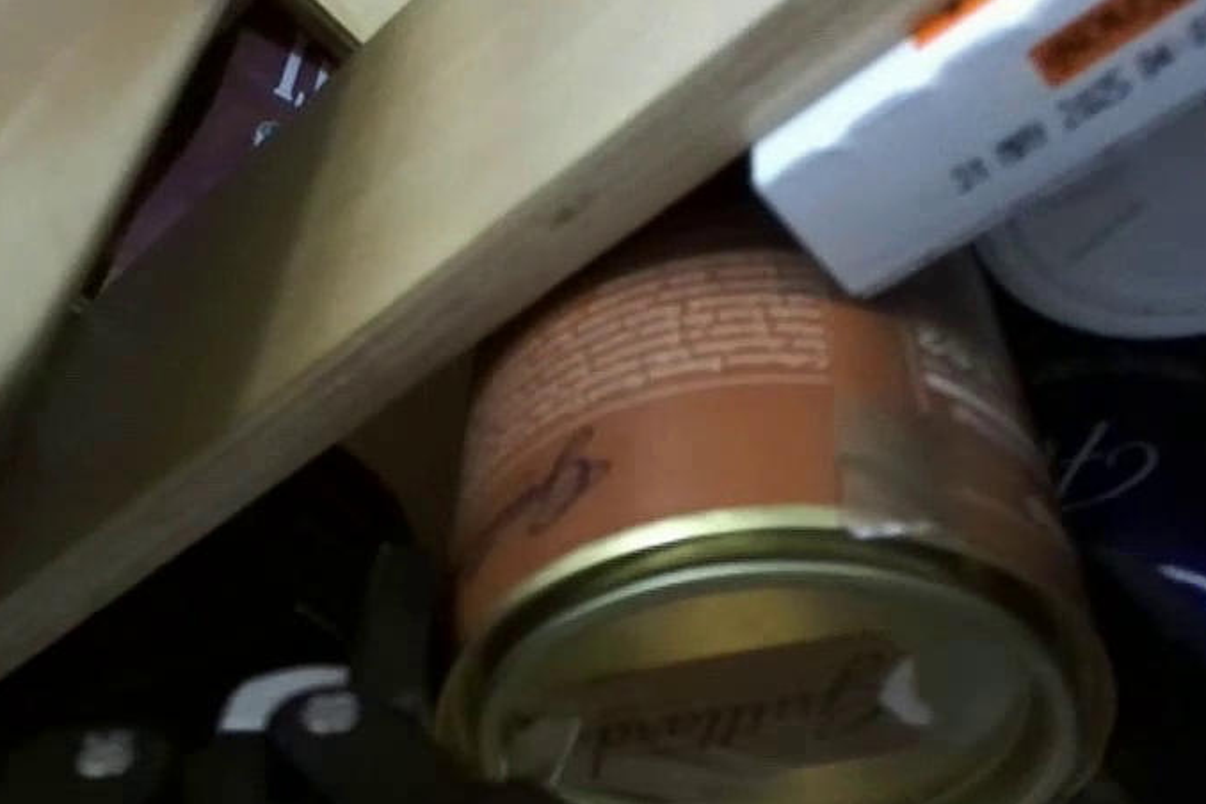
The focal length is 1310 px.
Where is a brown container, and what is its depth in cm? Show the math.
Location: (671, 402)
Opposite edges: (453, 653), (1047, 458)
Size in pixels = sqrt((1047 - 453)**2 + (653 - 458)**2) = 625 px
Actual size ~ 6.9 cm
Depth = focal length * actual size / size in pixels = 1310 * 6.9 / 625 = 14.5 cm
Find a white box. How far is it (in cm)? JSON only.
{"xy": [1149, 27], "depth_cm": 12.5}
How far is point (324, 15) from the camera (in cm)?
47.0
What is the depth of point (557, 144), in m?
0.158
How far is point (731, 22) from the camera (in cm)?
14.2
